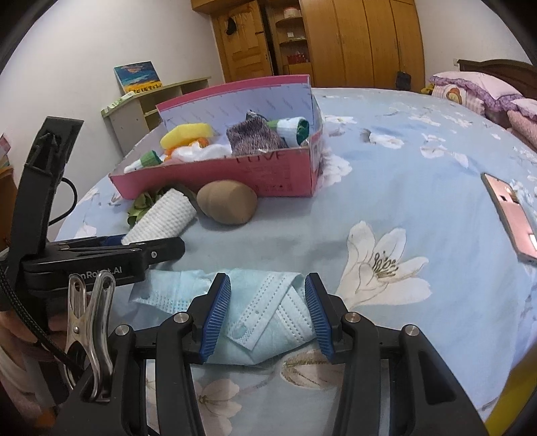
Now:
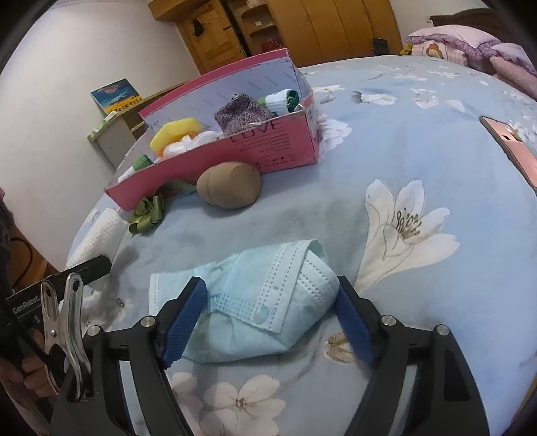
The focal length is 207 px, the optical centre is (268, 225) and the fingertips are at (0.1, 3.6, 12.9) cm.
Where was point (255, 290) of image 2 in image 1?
[239, 310]
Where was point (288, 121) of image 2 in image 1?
[293, 154]
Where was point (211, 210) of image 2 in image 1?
[206, 221]
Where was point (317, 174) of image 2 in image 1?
[310, 208]
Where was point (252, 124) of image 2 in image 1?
[259, 151]
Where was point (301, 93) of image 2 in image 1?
[312, 124]
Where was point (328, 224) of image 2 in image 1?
[311, 255]
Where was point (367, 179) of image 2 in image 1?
[354, 220]
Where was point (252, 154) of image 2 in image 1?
[254, 177]
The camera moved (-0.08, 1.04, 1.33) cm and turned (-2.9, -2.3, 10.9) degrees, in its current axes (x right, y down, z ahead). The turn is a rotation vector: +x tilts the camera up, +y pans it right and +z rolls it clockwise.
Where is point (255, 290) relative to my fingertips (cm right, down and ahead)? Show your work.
Same point in image 1: (239, 310)
Lens distortion: small
Without the rotation = (239, 310) rotated by (2.9, 2.3, -10.9) degrees = (263, 301)
Shift in y = 301 - 290 = 11 px
Pixels from centre = 301 - 225 = 76 px
Depth = (focal length · move down - pixels from centre · move ahead) / shift = (207 · 1.04 - 76 · 1.33) / 11 = (215.28 - 101.08) / 11 = 114.2 / 11 = 10.4 cm
Right of the camera = (x - centre x) · depth / focal length = (255 - 268) · 10.4 / 207 = -0.7 cm
Down from the camera = (y - centre y) · depth / focal length = (290 - 225) · 10.4 / 207 = 3.3 cm
Offset = (right, down, depth) - fingertips = (-0.7, 3.3, 10.4) - (0.1, 3.6, 12.9) = (-0.8, -0.3, -2.5) cm
Between the fingers? yes
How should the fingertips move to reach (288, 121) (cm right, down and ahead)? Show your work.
Same point in image 1: (293, 154)
Lens distortion: too large to triangulate
Estimated depth ≈ 14.3 cm
Right of the camera ≈ 1.5 cm
Down from the camera ≈ -8.0 cm
Offset = (right, down, depth) - fingertips = (1.5, -8.0, 14.3) - (0.1, 3.6, 12.9) = (1.4, -11.6, 1.4) cm
Between the fingers? no
